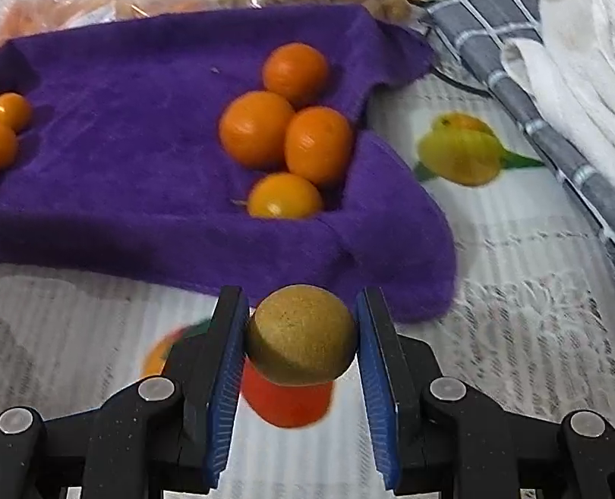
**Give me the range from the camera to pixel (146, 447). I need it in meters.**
0.067 meters.

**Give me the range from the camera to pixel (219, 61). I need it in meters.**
0.325 meters.

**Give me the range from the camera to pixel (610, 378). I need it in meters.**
0.166 meters.

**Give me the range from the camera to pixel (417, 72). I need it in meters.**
0.302 meters.

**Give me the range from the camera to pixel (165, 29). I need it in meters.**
0.324 meters.

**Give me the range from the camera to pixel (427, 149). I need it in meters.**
0.258 meters.

